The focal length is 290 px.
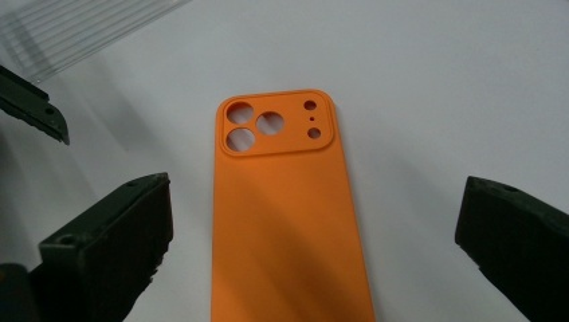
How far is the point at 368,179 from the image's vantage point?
0.562 ft

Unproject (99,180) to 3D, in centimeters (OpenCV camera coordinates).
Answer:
(-11.6, 1.2, 18.3)

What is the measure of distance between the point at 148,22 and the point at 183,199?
0.169 meters

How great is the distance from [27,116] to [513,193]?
18.7 centimetres

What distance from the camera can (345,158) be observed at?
0.165m

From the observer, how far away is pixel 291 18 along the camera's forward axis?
238mm

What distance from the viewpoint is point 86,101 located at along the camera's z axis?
0.699 feet

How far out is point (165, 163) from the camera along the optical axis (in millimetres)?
185

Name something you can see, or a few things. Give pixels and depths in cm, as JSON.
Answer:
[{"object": "case", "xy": [282, 222], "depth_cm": 15.2}]

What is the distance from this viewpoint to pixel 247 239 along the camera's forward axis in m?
0.149

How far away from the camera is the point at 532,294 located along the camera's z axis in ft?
0.224

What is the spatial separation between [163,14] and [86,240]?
0.829 ft

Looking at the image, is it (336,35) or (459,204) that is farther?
(336,35)

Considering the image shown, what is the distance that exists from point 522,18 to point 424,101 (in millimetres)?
116

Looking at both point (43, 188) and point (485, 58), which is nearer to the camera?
point (43, 188)

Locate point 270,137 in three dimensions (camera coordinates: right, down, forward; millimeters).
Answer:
(-8, -14, 172)

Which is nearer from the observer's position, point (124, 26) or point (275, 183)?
point (275, 183)

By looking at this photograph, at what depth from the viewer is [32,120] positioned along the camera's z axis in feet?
0.436
